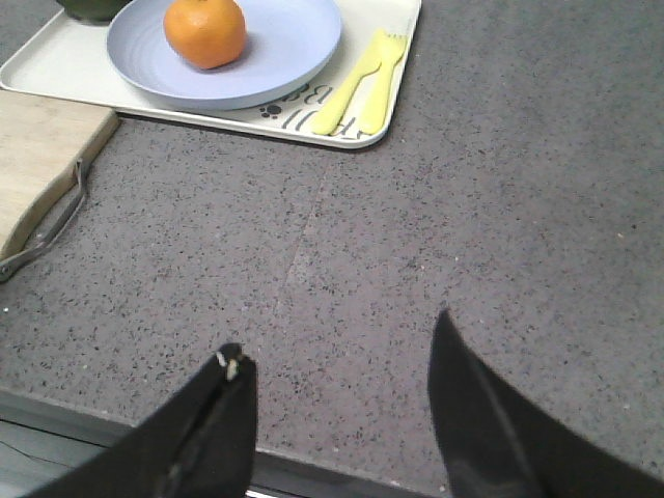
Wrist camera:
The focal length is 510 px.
[request] Distance from the end of the fingers to the wooden cutting board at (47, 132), please. Use a full sentence.
[reply] The wooden cutting board is located 16.2 in from the end effector's fingertips.
